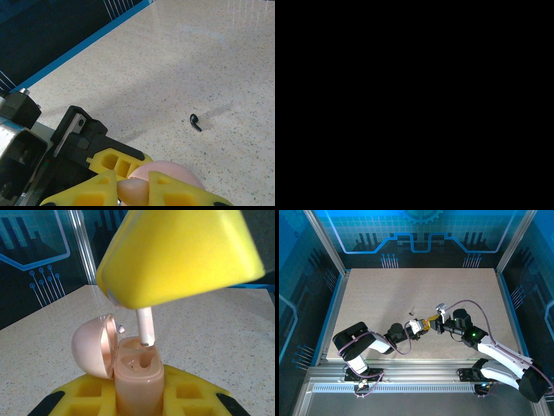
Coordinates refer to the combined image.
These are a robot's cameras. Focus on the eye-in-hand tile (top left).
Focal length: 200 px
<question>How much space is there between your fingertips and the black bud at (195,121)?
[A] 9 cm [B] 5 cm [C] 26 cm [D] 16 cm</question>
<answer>C</answer>
